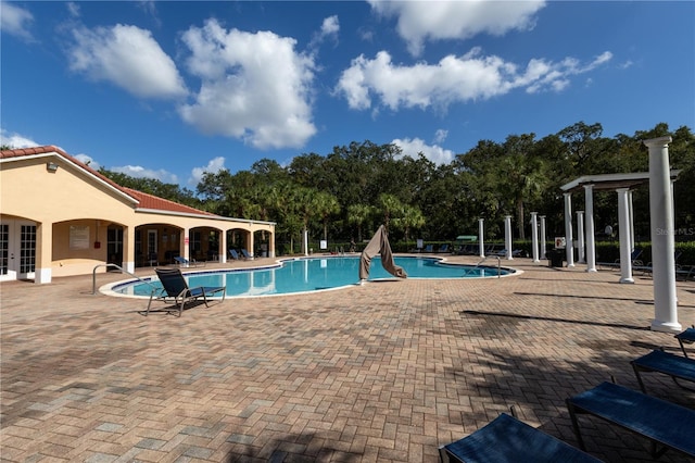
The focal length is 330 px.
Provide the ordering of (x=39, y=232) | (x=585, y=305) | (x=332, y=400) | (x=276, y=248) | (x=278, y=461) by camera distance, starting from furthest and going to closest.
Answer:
(x=276, y=248), (x=39, y=232), (x=585, y=305), (x=332, y=400), (x=278, y=461)

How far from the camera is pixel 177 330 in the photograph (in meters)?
6.04

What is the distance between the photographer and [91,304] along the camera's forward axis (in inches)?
329

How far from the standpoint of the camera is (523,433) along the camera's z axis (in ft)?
7.05

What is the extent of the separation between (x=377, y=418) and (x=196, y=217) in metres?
20.2

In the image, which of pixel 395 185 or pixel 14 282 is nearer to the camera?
pixel 14 282

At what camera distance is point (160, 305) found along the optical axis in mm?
8398

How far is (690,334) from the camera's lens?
4371mm

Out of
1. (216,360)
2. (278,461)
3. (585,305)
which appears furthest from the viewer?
(585,305)

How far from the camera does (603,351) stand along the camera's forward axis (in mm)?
4742

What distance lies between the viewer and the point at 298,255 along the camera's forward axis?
31.2 metres

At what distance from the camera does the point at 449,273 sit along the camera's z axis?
18.9 meters

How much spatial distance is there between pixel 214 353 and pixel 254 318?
2.08m

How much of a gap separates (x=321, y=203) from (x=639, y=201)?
30460 mm

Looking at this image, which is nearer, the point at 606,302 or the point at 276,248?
the point at 606,302

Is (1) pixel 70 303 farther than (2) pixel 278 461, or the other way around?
(1) pixel 70 303

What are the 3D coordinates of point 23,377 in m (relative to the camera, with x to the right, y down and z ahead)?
(-3.91, 1.76, 4.01)

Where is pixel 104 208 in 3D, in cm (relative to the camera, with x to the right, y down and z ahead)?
(-1114, -107, 1527)

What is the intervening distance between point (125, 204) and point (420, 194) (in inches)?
1393

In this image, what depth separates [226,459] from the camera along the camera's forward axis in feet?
8.30

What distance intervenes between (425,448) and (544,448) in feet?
3.19

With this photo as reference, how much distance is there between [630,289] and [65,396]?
523 inches

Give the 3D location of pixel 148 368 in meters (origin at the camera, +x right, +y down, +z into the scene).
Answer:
(-2.56, 1.76, 4.27)
